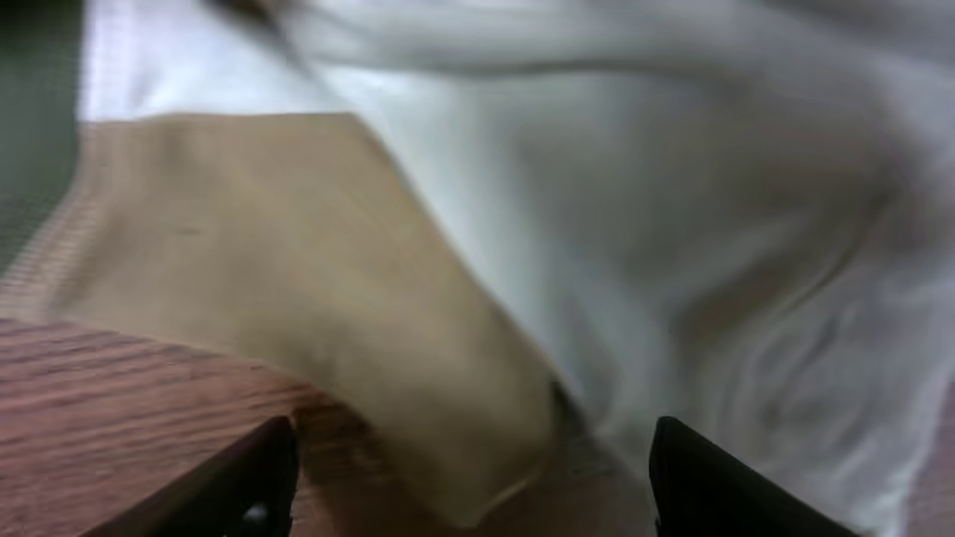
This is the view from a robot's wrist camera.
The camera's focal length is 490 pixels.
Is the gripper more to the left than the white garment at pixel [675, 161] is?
yes

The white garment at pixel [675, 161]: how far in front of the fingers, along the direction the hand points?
approximately 3.2 centimeters

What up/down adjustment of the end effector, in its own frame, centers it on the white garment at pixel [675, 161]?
4.8 centimeters up

